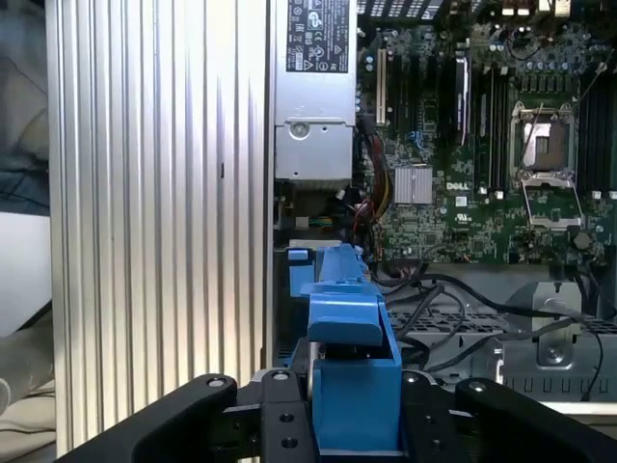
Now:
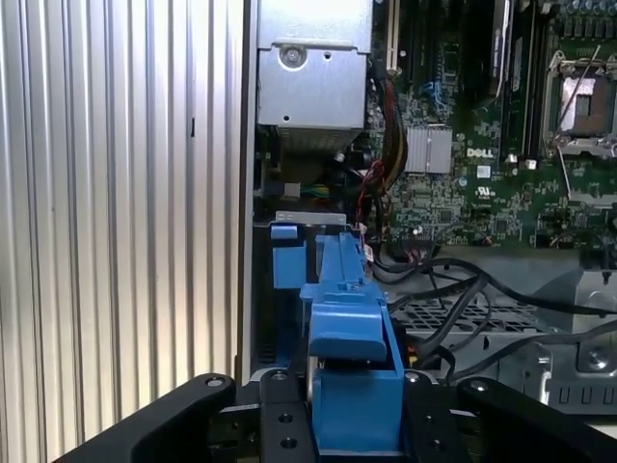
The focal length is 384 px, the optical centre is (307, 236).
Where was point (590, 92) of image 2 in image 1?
[547, 134]
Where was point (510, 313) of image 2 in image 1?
[487, 319]
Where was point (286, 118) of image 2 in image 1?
[296, 173]
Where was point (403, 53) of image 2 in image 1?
[390, 109]
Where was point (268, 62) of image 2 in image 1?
[282, 134]
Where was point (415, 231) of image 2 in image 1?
[405, 252]
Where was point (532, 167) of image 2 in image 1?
[500, 197]
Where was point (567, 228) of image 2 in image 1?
[534, 246]
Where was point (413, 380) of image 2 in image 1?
on the gripper
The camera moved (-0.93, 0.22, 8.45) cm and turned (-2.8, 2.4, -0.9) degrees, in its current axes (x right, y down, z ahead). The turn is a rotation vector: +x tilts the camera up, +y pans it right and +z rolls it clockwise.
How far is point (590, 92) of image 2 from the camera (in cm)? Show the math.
Match in image 1: (547, 134)
Lens distortion: small
Without the rotation = (547, 134) rotated by (2.8, -2.4, 0.9) degrees = (530, 120)
Shift in x = 530 - 590 = -60 px
Pixels from centre = 530 - 307 = 223 px
Depth = (focal length · move right - pixels from centre · move ahead) / shift = (384 · (-0.93) - 223 · 8.45) / (-60) = (-357.12 - 1884.35) / (-60) = -2241.47 / (-60) = 37.4 cm
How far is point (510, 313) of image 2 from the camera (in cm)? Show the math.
Match in image 1: (487, 319)
Lens distortion: small
Without the rotation = (487, 319) rotated by (2.8, -2.4, 0.9) degrees = (465, 301)
Shift in x = 465 - 510 = -45 px
Pixels from centre = 465 - 307 = 158 px
Depth = (focal length · move right - pixels from centre · move ahead) / shift = (384 · (-0.93) - 158 · 8.45) / (-45) = (-357.12 - 1335.1) / (-45) = -1692.22 / (-45) = 37.6 cm
